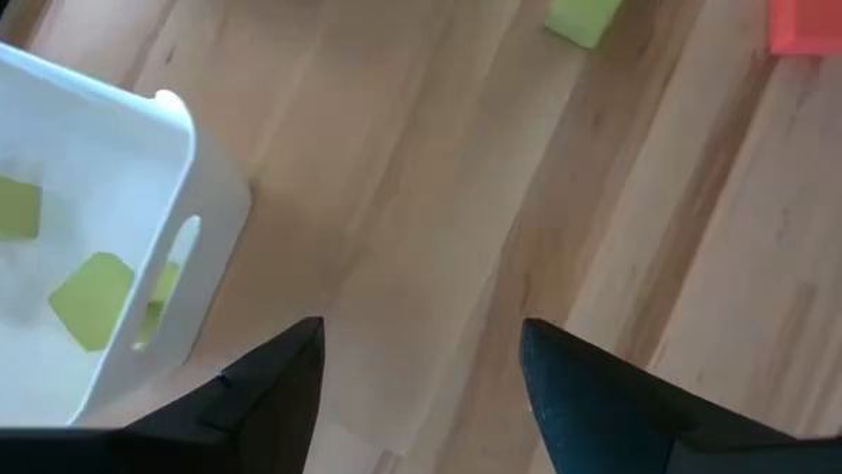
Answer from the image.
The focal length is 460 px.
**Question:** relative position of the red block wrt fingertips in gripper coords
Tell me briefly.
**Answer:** I'd say 0.186 m right, 0.087 m up and 0.146 m forward.

